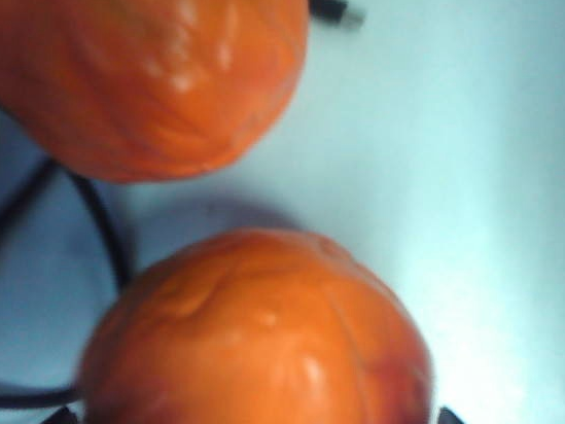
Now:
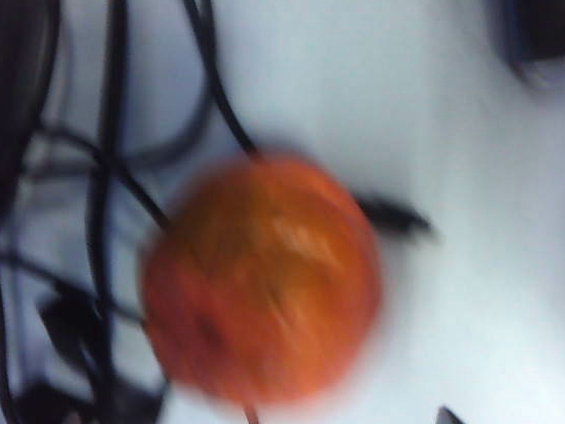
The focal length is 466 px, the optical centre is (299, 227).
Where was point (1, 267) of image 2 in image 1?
out of view
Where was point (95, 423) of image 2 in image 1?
out of view
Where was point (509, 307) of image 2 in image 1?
[444, 124]
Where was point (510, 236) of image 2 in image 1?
[448, 39]
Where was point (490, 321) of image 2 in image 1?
[422, 142]
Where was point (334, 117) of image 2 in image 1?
out of view
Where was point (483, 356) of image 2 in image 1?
[413, 186]
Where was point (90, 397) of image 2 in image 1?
out of view
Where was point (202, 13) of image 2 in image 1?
out of view
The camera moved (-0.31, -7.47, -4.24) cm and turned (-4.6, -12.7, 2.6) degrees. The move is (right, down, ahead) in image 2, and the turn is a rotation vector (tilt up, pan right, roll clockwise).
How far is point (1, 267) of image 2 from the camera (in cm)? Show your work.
Same point in image 1: out of view, so can't triangulate
Depth: about 21.4 cm
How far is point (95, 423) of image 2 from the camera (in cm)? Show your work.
Same point in image 1: out of view, so can't triangulate
Depth: about 20.8 cm
